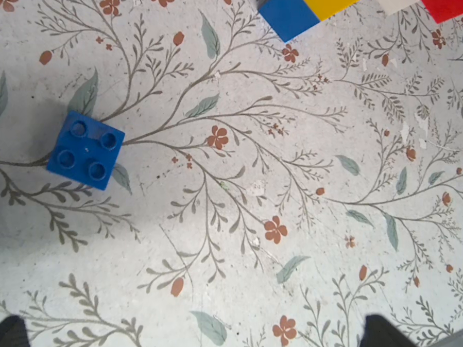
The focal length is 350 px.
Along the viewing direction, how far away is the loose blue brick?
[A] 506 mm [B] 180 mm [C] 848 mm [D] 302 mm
B
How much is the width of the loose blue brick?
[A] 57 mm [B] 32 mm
B
